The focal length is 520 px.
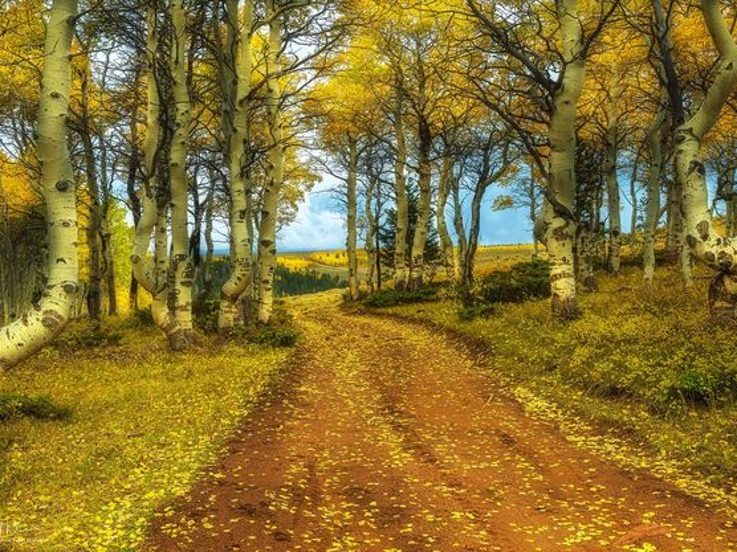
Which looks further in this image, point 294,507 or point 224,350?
point 224,350

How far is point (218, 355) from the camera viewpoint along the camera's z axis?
13.1m

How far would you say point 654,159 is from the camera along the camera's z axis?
1806 centimetres

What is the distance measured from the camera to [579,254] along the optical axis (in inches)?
989

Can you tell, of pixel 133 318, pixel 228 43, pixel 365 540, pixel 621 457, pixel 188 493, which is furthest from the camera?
pixel 133 318

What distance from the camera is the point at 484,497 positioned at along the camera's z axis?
5676 mm

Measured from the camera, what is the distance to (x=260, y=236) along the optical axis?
17.3 m

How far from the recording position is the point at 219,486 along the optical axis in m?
5.78

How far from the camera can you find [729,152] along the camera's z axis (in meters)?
26.9

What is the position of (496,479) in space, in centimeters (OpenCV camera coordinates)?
(150, 240, 616)

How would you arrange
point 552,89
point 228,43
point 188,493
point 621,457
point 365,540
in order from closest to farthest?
point 365,540 → point 188,493 → point 621,457 → point 552,89 → point 228,43

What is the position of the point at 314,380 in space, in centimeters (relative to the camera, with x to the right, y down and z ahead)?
(-117, 228, 1135)

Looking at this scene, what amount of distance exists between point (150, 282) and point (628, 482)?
38.0 feet

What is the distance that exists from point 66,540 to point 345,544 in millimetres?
2387

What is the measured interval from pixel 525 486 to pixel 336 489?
2.16 m

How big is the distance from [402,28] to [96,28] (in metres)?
13.4

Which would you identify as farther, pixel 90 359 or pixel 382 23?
pixel 382 23

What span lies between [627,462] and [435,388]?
442 cm

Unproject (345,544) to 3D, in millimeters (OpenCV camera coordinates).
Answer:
(-208, 2395, 4647)

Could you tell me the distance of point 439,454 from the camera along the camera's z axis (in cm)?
699

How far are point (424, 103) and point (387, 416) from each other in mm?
17362

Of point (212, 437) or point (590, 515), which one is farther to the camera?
point (212, 437)

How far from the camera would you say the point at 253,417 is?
8.55 metres
